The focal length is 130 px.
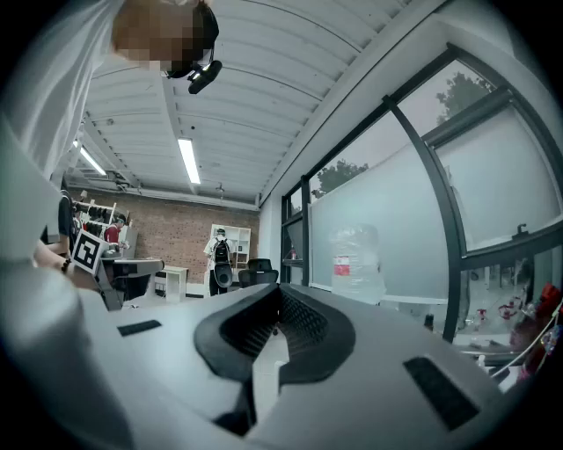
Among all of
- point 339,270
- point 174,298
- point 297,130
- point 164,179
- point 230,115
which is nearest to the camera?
point 339,270

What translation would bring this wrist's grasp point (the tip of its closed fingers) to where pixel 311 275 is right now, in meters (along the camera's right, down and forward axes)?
(0.394, 0.725, 1.726)

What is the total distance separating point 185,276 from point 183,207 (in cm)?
167.5

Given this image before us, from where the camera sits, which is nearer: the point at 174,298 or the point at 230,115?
the point at 230,115

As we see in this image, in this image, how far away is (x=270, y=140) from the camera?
1.747 m

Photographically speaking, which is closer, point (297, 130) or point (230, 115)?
point (230, 115)

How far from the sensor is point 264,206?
10.965 feet

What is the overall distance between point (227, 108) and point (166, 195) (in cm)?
260.1

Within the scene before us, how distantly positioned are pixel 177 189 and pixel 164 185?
389 millimetres

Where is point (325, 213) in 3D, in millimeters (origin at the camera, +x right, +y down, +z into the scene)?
(543, -120, 1725)

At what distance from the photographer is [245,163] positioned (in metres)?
2.255

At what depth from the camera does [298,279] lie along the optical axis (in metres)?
2.281

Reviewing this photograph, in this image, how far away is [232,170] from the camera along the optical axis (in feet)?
7.963

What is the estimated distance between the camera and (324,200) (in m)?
1.767

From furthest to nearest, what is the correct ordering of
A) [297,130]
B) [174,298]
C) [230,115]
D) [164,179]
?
[164,179]
[174,298]
[297,130]
[230,115]

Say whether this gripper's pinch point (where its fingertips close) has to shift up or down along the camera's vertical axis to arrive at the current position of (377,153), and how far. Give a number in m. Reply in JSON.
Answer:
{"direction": "up", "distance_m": 0.735}

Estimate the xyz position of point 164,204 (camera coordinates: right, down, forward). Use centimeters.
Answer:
(-307.7, -45.3, 266.8)

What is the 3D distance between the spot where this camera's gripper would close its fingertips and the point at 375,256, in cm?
63.5

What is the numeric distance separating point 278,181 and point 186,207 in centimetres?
244.2

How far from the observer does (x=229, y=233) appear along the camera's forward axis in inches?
119.23

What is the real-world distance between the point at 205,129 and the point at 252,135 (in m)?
0.684

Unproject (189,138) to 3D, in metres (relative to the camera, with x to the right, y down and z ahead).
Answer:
(-1.202, -1.054, 1.290)

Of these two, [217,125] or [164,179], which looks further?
[164,179]

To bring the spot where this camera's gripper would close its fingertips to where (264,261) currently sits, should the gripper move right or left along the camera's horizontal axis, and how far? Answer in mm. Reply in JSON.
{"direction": "left", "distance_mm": 253}

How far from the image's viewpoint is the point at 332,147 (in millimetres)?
1570

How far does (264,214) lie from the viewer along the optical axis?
324.6 centimetres

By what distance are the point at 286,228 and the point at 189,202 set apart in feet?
8.407
